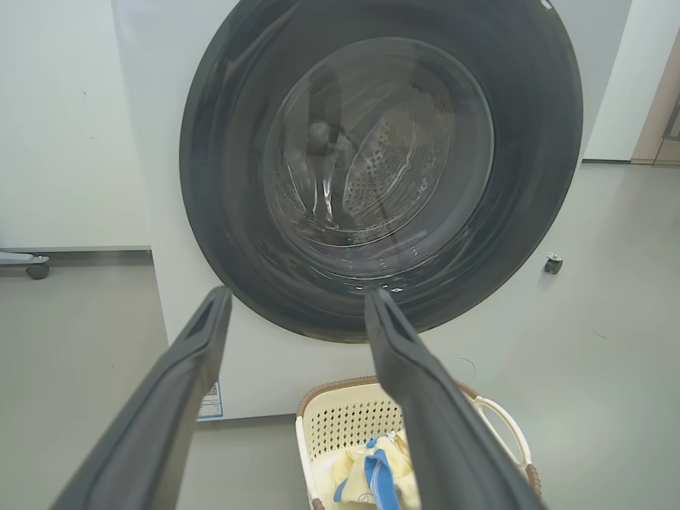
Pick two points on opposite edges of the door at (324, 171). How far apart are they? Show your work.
Real span ≈ 46.7 cm
Endpoints: (180, 171), (572, 171)
Span in pixels = 572 - 180 = 392 px
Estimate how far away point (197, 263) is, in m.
0.460
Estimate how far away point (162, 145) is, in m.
0.390
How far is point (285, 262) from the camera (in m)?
0.466
